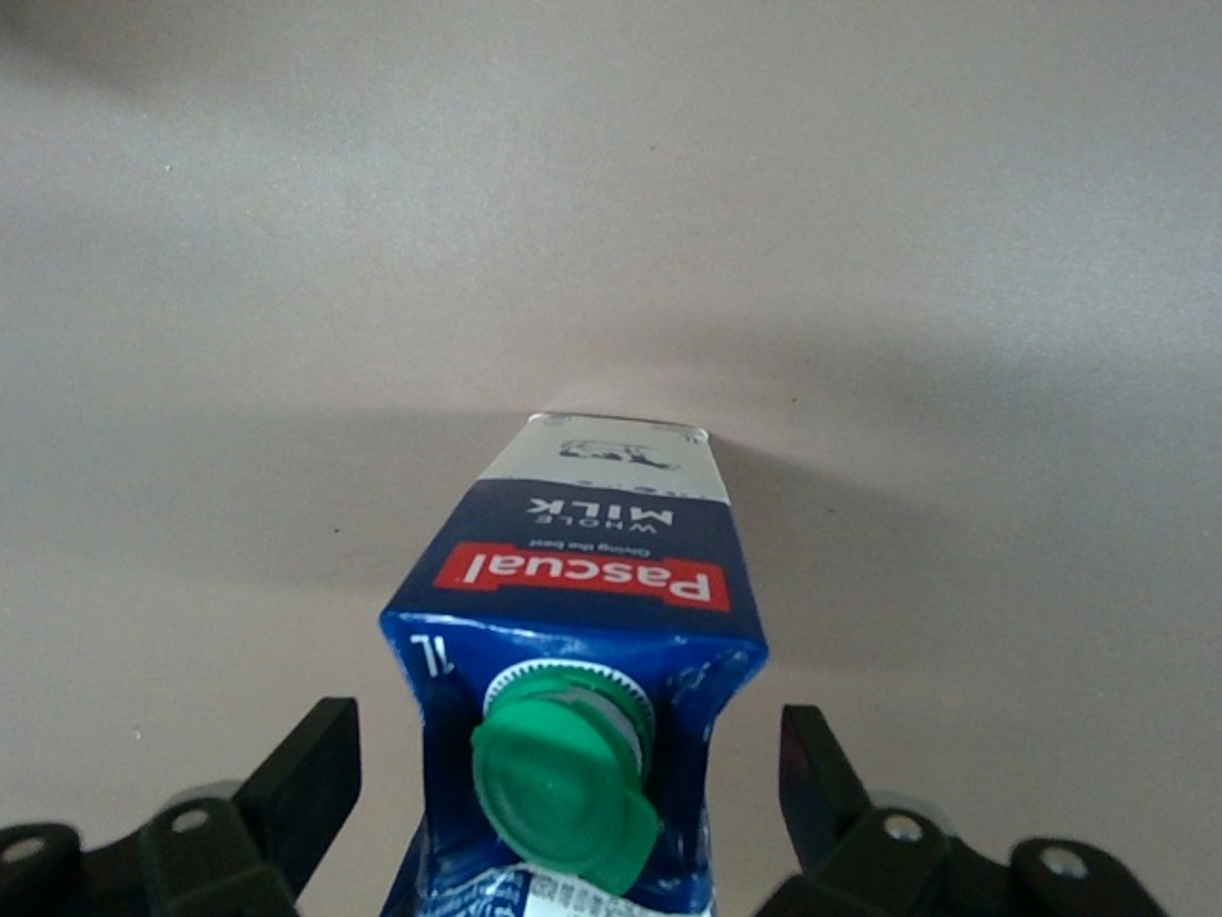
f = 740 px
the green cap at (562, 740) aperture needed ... 28 millimetres
